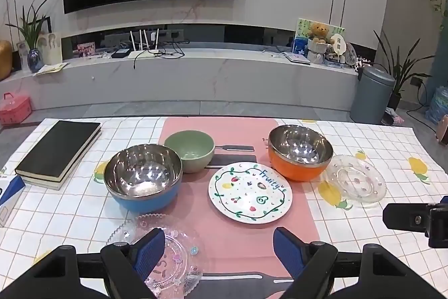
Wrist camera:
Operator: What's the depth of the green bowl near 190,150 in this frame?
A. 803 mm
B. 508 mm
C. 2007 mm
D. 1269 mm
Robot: B. 508 mm
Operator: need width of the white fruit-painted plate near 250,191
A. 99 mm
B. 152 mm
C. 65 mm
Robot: B. 152 mm
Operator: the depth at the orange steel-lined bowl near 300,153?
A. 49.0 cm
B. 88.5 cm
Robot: A. 49.0 cm
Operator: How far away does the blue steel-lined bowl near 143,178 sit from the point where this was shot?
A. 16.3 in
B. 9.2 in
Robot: A. 16.3 in
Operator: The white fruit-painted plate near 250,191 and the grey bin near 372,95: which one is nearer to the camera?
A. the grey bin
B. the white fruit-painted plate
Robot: B. the white fruit-painted plate
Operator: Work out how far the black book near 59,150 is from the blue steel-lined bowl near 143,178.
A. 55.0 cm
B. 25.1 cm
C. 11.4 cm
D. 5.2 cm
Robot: B. 25.1 cm
